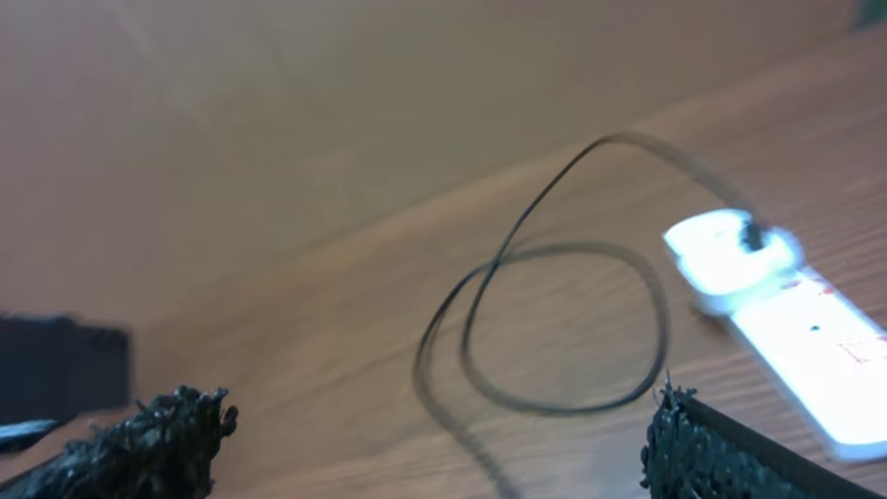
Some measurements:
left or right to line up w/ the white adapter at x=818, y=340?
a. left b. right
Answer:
b
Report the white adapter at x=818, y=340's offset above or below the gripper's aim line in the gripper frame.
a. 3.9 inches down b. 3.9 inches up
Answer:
a
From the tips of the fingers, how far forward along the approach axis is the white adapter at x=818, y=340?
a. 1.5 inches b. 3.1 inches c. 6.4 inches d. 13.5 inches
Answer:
c
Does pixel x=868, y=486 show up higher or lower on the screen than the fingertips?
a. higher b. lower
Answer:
b
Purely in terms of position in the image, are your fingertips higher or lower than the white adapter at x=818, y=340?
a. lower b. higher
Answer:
a
